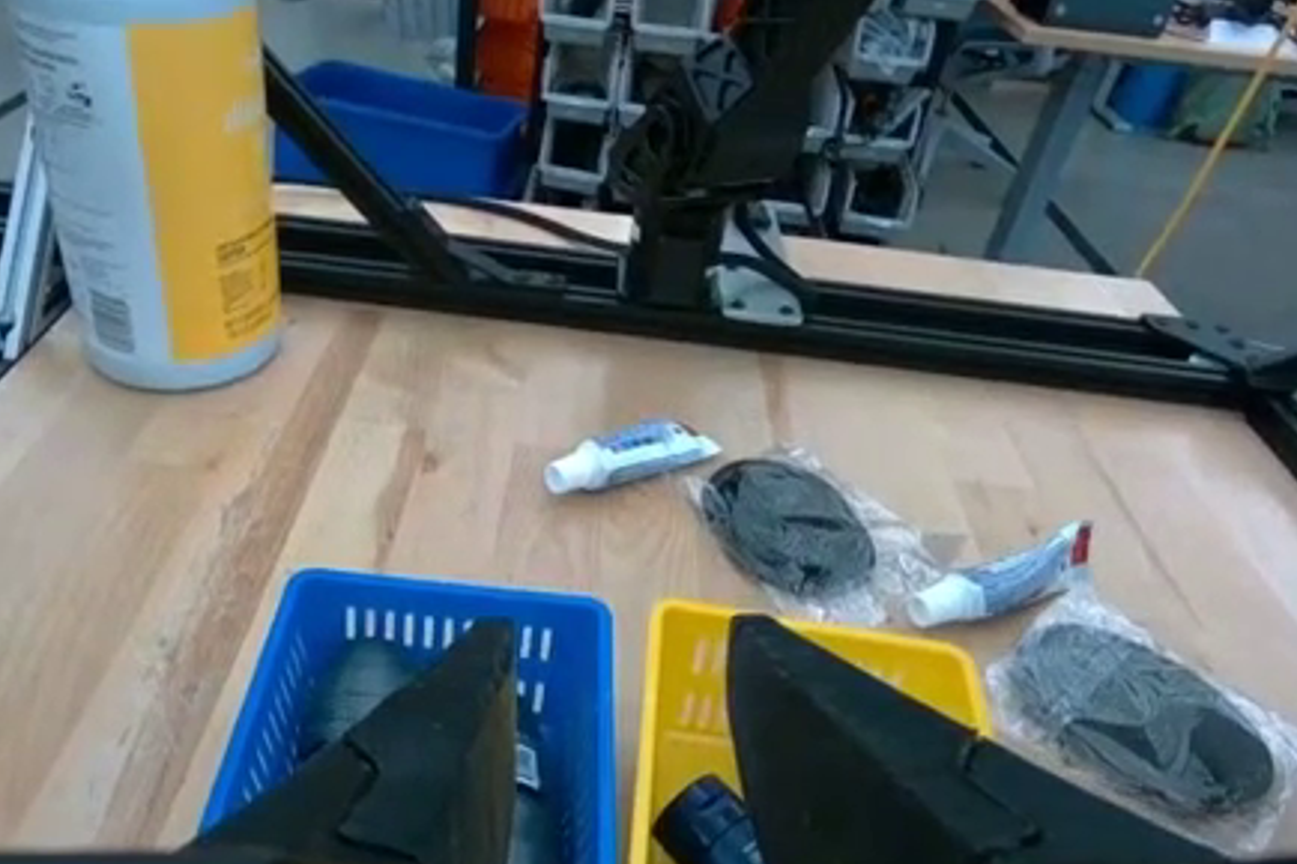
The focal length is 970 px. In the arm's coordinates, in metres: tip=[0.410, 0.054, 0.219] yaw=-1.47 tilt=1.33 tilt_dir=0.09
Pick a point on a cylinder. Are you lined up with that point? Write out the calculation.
Cylinder: at (150, 153)
Where the gripper would land, going straight down: below the picture
Gap right in the picture: about -0.178 m
Gap up in the picture: about 0.364 m
Picture right, in the arm's axes = (cos(yaw), sin(yaw)) = (cos(-1.47), sin(-1.47)) = (0.101, -0.995)
Picture up, in the arm's axes = (-sin(yaw), cos(yaw)) = (0.995, 0.101)
Move = gap right * picture right + gap up * picture up = -0.178 * (0.101, -0.995) + 0.364 * (0.995, 0.101) = (0.344, 0.214) m
Target = tip + move = (0.410, 0.054) + (0.344, 0.214) = (0.754, 0.268) m
Distance to move = sqrt(0.344^2 + 0.214^2) = 0.405 m
Lined up (within 0.02 m)? 0.405 >= 0.02, so no
